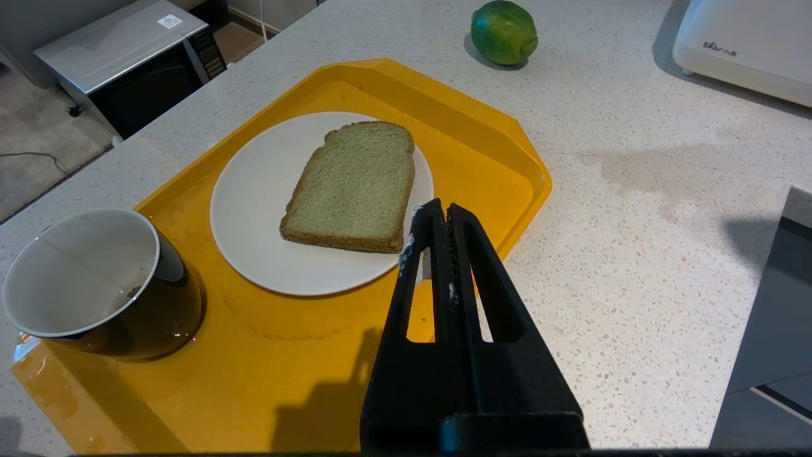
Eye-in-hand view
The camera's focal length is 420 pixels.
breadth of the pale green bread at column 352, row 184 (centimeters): 10.1
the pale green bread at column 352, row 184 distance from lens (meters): 0.366
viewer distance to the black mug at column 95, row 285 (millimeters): 298
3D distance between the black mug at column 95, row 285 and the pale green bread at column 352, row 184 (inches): 8.2
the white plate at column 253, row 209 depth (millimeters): 375
